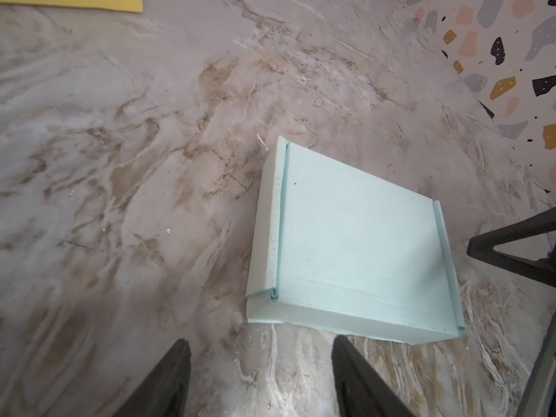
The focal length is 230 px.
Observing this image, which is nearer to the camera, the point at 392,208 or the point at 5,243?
the point at 5,243

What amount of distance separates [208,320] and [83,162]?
0.124m

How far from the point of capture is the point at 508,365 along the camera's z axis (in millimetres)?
242

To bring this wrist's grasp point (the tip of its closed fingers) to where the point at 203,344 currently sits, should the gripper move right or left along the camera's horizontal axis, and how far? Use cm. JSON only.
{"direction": "left", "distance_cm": 3.7}

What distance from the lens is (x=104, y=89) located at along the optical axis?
0.167 m

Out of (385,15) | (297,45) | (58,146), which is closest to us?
(58,146)

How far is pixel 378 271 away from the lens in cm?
16.0

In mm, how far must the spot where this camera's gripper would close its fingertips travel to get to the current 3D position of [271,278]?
39

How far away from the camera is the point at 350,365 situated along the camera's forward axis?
76mm

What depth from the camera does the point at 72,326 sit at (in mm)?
111

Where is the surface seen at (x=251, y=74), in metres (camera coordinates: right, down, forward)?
(-0.028, -0.126, 0.241)

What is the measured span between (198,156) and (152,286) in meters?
0.094

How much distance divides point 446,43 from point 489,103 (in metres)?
0.150

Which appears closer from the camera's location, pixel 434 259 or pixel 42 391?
pixel 42 391

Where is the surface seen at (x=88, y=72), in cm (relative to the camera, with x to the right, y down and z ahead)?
(-14.0, -9.4, 16.7)

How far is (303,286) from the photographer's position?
0.434 ft

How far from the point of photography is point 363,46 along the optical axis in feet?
1.204

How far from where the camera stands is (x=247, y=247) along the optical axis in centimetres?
17.0

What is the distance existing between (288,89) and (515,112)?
51.8cm

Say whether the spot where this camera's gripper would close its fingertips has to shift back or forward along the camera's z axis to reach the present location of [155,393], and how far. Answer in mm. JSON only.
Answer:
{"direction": "back", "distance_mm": 29}

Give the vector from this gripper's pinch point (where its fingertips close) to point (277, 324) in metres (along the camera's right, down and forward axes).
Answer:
(0.007, 0.019, 0.067)

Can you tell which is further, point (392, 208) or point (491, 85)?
point (491, 85)

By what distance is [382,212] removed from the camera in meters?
0.182

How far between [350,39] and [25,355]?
44.9 cm

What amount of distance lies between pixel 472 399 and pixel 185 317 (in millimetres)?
251

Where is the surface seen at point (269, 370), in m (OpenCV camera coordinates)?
(-0.006, 0.096, 0.145)

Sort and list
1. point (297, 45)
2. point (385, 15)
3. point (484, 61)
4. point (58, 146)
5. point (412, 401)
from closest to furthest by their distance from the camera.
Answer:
1. point (58, 146)
2. point (412, 401)
3. point (297, 45)
4. point (385, 15)
5. point (484, 61)
